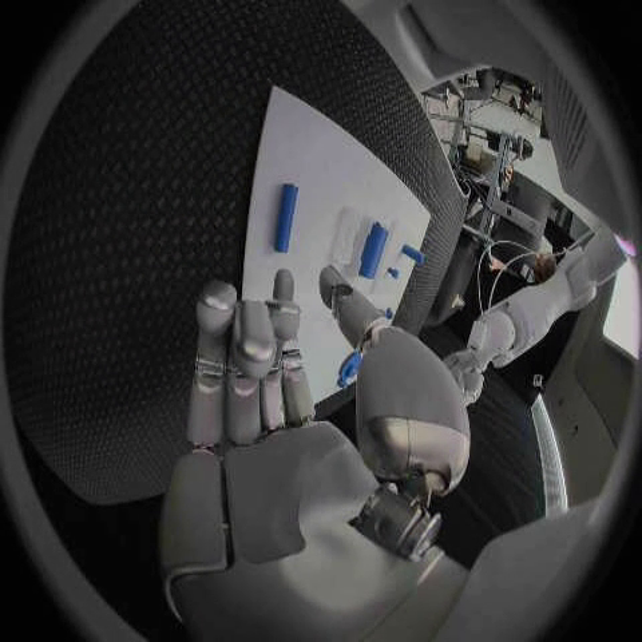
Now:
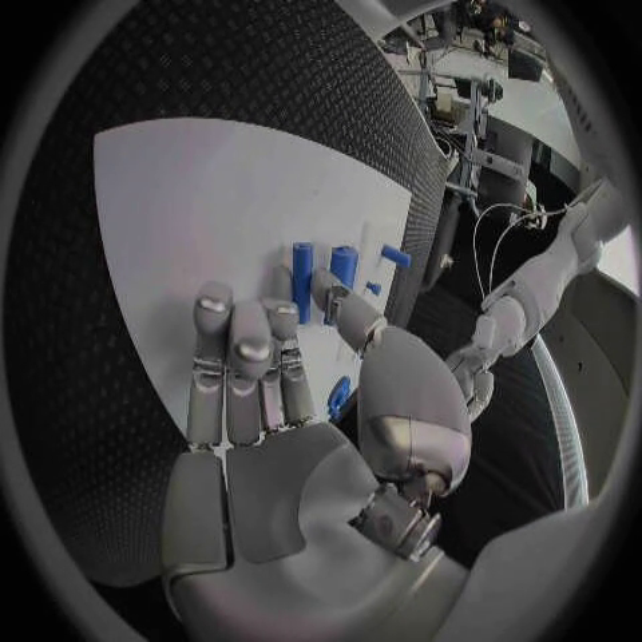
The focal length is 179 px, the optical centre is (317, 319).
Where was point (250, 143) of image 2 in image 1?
[339, 138]
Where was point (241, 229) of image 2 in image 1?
[324, 182]
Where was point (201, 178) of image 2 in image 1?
[313, 143]
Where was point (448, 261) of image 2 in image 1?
[460, 303]
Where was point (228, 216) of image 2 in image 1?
[320, 171]
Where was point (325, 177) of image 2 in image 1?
[373, 176]
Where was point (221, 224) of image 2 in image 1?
[316, 173]
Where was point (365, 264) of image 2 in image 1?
[387, 255]
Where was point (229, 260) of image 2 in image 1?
[314, 197]
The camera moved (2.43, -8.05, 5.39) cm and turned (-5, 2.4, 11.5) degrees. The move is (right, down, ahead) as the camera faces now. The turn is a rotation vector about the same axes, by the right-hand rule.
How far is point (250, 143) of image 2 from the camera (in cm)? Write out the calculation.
In image 1: (339, 138)
Lens distortion: too large to triangulate
Depth ≈ 8.3 cm
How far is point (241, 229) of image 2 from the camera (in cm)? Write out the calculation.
In image 1: (324, 182)
Lens distortion: too large to triangulate
Depth ≈ 10.2 cm
